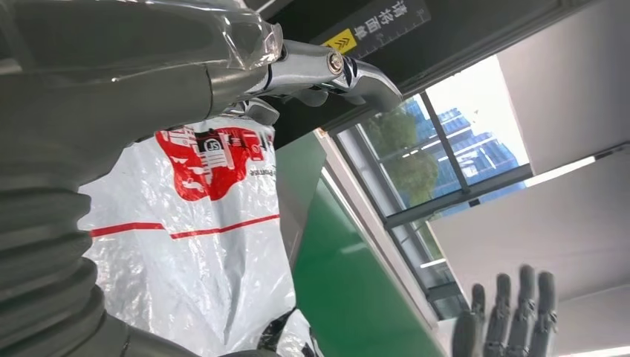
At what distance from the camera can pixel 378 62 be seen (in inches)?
14.44
